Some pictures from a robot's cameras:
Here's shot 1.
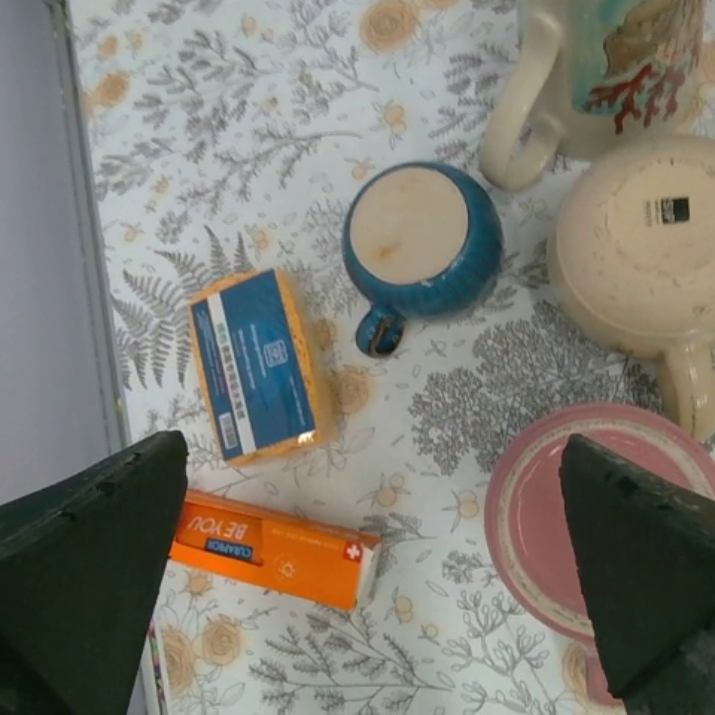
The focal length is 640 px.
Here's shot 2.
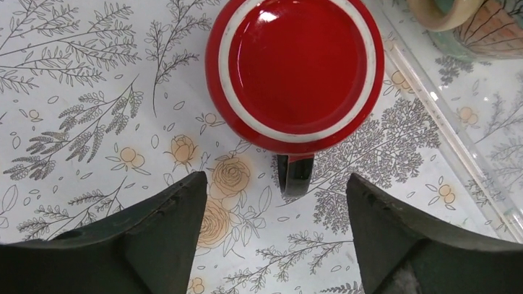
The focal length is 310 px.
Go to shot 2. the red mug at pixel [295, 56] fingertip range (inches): 2
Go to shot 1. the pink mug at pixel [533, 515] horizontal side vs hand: right
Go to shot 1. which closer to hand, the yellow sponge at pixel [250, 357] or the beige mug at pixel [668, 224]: beige mug
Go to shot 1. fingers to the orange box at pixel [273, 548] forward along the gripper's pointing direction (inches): 3
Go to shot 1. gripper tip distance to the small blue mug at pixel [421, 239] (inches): 7
